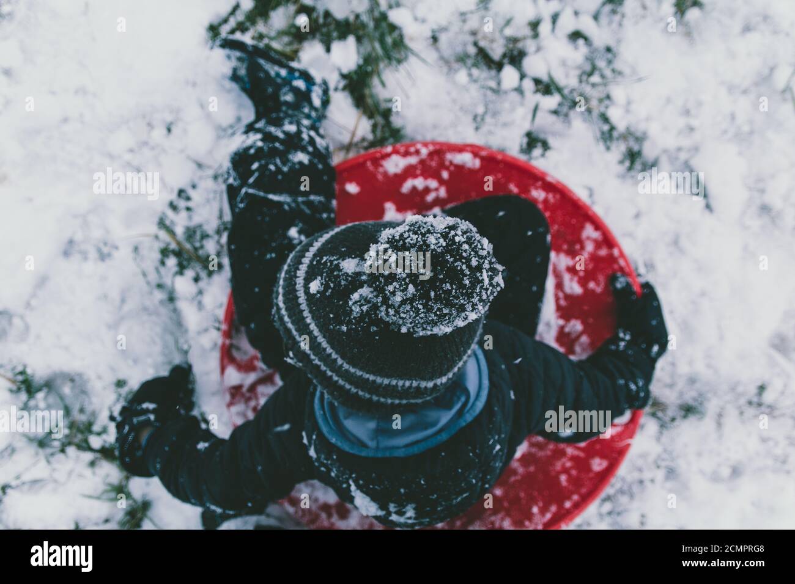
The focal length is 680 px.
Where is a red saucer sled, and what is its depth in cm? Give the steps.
Location: (561, 327)
Edge pixels: (440, 142), (517, 527)
Apparent span = √((517 - 440)² + (527 - 142)²) = 393 px
True span ≈ 55.8 cm
Depth = focal length · true span / apparent span = 680 · 55.8 / 393 = 96.5 cm
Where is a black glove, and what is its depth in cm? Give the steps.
Location: (151, 414)
Edge pixels: (119, 462), (188, 366)
Apparent span = √((188 - 119)² + (462 - 366)²) = 118 px
True span ≈ 16.6 cm
Depth = focal length · true span / apparent span = 680 · 16.6 / 118 = 95.7 cm
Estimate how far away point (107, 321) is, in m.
1.01
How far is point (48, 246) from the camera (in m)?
1.00
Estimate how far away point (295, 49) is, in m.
1.05
